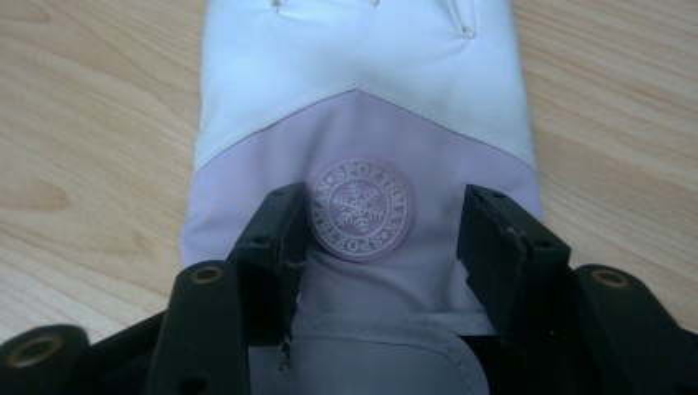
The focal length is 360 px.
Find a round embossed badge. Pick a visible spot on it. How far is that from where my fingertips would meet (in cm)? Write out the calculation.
Where the fingertips would meet: at (376, 218), depth ≈ 11.2 cm
Round embossed badge: at (359, 199), depth ≈ 10.4 cm
Ahead = object depth − fingertip depth = 10.4 − 11.2 = -0.8 cm
Right of the fingertips ≈ -0.6 cm
Down from the fingertips ≈ -0.6 cm
Straight-line distance = √(ahead² + right² + down²) = √((-0.8)² + (-0.6)² + (-0.6)²) = 1.2 cm
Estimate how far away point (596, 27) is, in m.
0.155
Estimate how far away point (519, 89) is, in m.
0.123
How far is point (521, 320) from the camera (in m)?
0.073
